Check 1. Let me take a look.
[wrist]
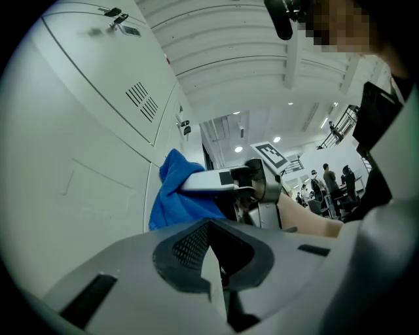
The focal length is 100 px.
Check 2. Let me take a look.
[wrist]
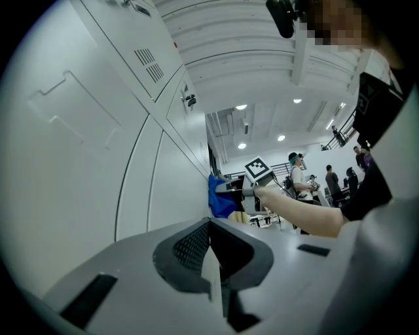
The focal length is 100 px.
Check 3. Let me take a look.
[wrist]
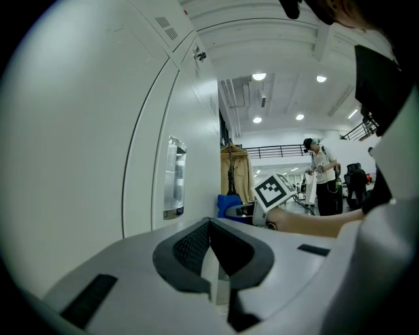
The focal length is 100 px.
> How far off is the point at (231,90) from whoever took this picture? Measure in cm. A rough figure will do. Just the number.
345
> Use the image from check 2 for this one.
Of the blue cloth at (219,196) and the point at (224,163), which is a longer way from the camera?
point at (224,163)
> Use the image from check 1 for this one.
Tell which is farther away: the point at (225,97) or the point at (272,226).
point at (225,97)
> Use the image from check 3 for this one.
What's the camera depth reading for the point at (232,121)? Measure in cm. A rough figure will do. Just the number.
531
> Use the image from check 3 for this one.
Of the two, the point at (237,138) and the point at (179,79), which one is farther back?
point at (237,138)
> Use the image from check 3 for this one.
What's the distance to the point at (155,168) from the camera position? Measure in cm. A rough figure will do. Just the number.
10
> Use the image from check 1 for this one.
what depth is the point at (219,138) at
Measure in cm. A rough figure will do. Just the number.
527
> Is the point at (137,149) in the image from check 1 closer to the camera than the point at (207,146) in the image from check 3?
yep
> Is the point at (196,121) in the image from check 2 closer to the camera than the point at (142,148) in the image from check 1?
nope
